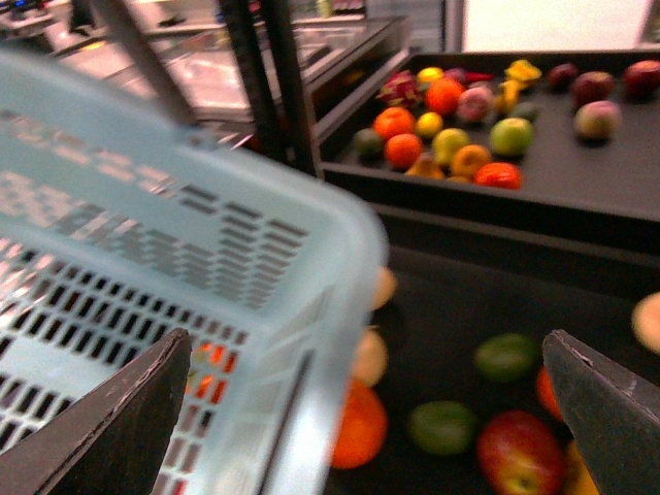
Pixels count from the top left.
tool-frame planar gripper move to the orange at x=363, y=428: 2.8 cm to the right, then 31.9 cm down
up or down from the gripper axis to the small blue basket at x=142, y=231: down
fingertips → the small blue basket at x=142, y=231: 27.6 cm
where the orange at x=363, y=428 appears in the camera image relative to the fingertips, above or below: below
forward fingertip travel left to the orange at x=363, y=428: 21.4 cm
